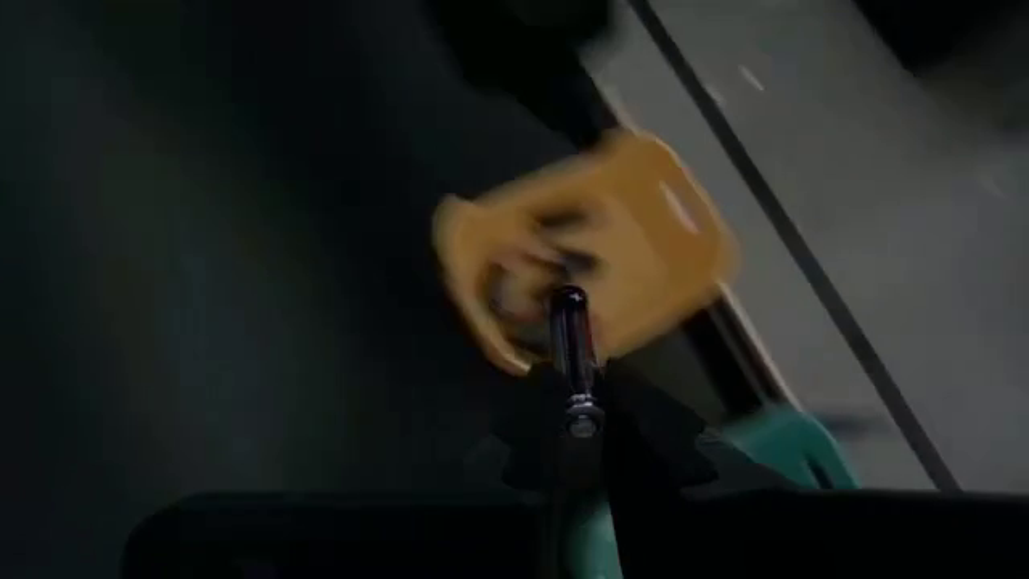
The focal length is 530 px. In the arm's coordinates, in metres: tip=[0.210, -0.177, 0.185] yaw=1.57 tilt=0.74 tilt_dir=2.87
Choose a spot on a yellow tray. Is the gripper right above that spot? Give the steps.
Yellow tray: at (655, 235)
Going straight down, the gripper lands at: (451, 443)
Error right in the picture ≈ 0.123 m
Error up in the picture ≈ 0.131 m
Picture right, in the arm's axes = (cos(yaw), sin(yaw)) = (cos(1.57), sin(1.57)) = (0.001, 1.000)
Picture up, in the arm's axes = (-sin(yaw), cos(yaw)) = (-1.000, 0.001)
Move = error right × picture right + error up × picture up = 0.123 × (0.001, 1.000) + 0.131 × (-1.000, 0.001) = (-0.131, 0.123) m
New position = tip + move = (0.210, -0.177) + (-0.131, 0.123) = (0.079, -0.054) m
Distance to move = √((-0.131)² + 0.123²) = 0.180 m
Lined up (within 0.02 m)? 0.180 ≥ 0.02, so no
